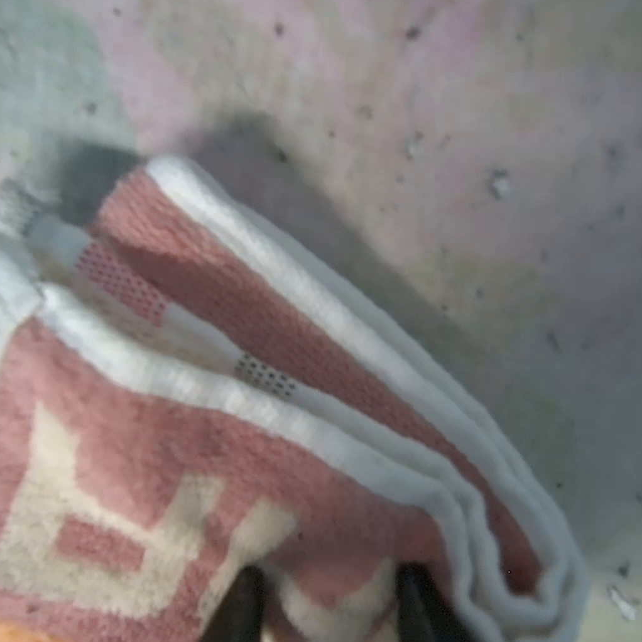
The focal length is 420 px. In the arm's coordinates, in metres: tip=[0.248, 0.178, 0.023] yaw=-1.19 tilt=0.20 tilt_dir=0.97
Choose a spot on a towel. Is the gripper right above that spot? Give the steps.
Towel: pixel (165, 413)
Where the gripper would land: (322, 584)
Gap right in the picture ≈ -0.028 m
Gap up in the picture ≈ 0.043 m
Picture right, in the arm's axes = (cos(yaw), sin(yaw)) = (cos(-1.19), sin(-1.19)) = (0.372, -0.928)
Picture up, in the arm's axes = (-sin(yaw), cos(yaw)) = (0.928, 0.372)
Move = gap right · picture right + gap up · picture up = -0.028 · (0.372, -0.928) + 0.043 · (0.928, 0.372) = (0.029, 0.042) m
Goal = tip + move = (0.248, 0.178) + (0.029, 0.042) = (0.277, 0.220) m
Length of the move = √(0.029² + 0.042²) = 0.051 m
Lined up (within 0.02 m)? 0.051 ≥ 0.02, so no
